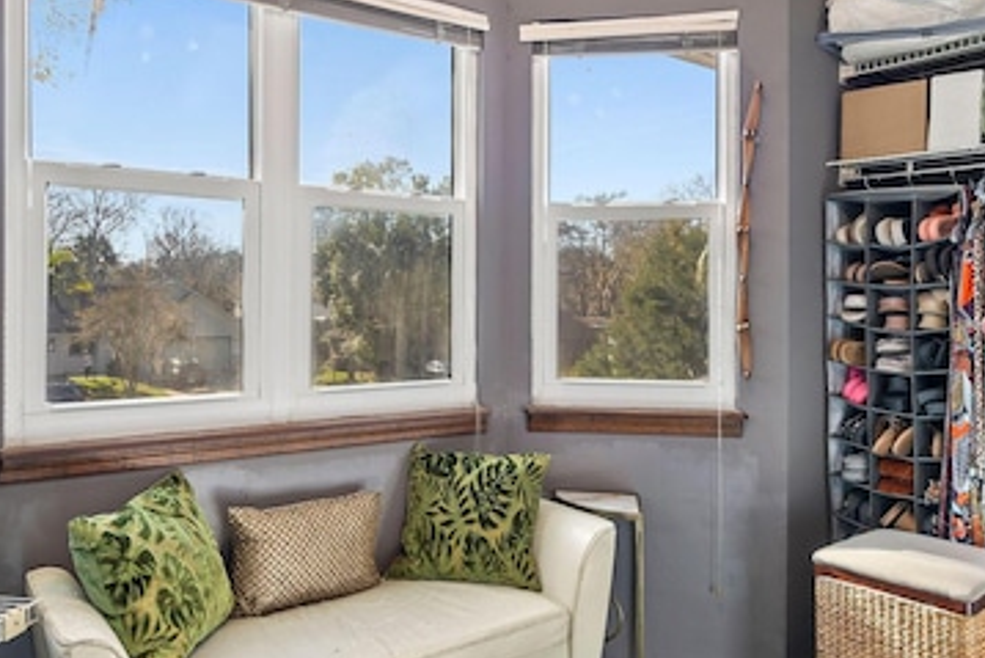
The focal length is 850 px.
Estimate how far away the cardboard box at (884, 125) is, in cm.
271.9
